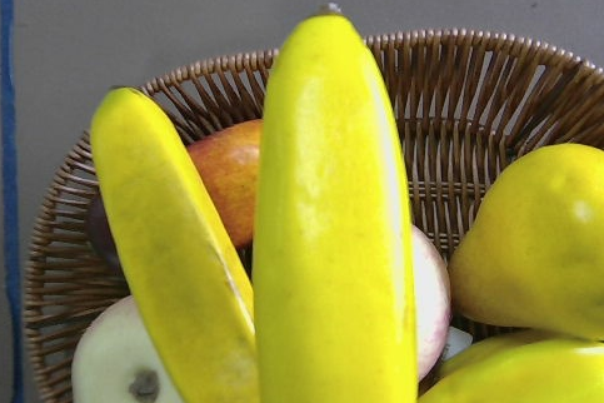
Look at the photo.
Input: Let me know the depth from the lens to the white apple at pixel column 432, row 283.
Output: It's roughly 22.3 cm from the lens.
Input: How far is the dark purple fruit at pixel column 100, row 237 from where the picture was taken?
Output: It's about 26.5 cm away.
